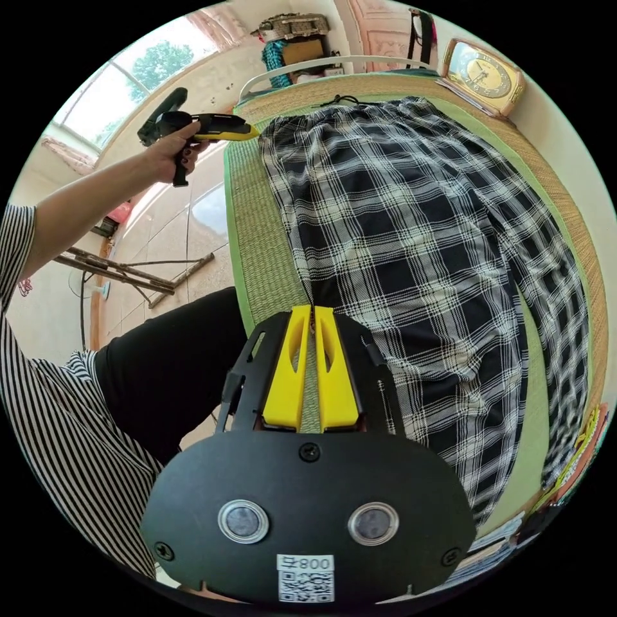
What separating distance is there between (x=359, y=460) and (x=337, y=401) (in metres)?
0.03

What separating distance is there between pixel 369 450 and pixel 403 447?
0.47 inches

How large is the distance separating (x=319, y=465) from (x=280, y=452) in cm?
1.2

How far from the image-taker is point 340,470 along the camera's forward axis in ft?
0.13

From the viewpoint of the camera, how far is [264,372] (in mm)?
74

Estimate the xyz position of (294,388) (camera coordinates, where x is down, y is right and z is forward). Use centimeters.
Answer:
(3.0, -0.7, 6.9)

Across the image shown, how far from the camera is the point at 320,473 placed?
39 mm

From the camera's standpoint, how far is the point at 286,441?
47 millimetres

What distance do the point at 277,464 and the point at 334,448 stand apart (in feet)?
0.06

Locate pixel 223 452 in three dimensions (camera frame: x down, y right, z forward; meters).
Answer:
(0.042, -0.027, 0.041)

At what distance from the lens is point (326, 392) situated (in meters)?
0.07

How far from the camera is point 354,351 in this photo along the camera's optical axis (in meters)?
0.09

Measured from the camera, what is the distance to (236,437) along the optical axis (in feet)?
0.15

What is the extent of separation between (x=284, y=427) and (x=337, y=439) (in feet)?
0.07

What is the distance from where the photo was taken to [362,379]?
0.07m

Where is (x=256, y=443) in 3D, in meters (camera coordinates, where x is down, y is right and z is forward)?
(0.040, -0.017, 0.045)

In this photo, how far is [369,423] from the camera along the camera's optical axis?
5.6 cm
